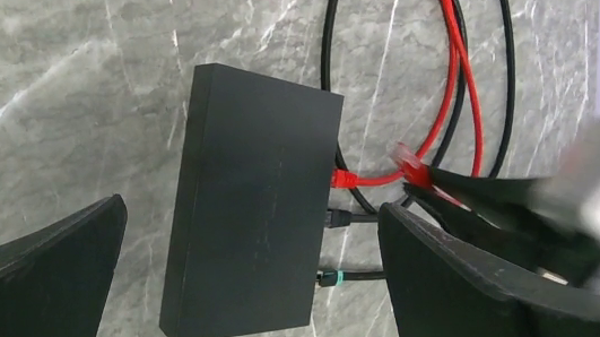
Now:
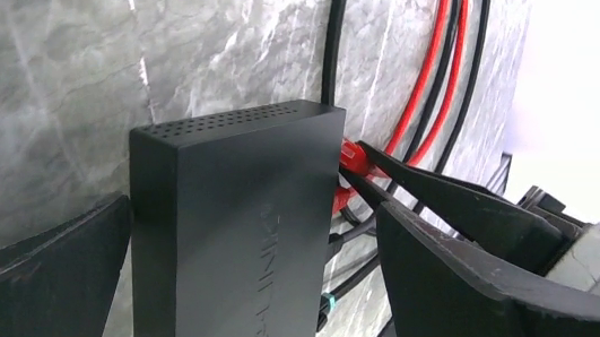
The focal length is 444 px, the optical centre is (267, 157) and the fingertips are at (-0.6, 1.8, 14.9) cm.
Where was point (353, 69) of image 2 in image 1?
[349, 78]
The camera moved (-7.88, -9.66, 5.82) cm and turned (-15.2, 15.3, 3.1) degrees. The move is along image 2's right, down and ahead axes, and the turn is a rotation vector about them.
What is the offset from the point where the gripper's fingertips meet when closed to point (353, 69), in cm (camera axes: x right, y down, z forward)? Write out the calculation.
In image 1: (349, 78)
Lens distortion: small
Corrected for the turn = (349, 78) rotated by (15.2, -15.3, -3.1) degrees = (223, -53)
Parallax in x = 223 - 353 = -130 px
Pixels from centre = 223 - 267 = -44 px
Depth = (focal length * move right - pixels from centre * move ahead) / parallax = (444 * (-7.88) - (-44) * 5.82) / (-130) = (-3498.72 - (-256.08)) / (-130) = -3242.64 / (-130) = 24.9 cm
Right of the camera = (x - centre x) * depth / focal length = (353 - 267) * 24.9 / 444 = 4.8 cm
Down from the camera = (y - centre y) * depth / focal length = (69 - 157) * 24.9 / 444 = -4.9 cm
Offset = (right, down, depth) - fingertips = (4.8, -4.9, 24.9) - (-0.6, 1.8, 14.9) = (5.4, -6.7, 10.0) cm
Between the fingers? no
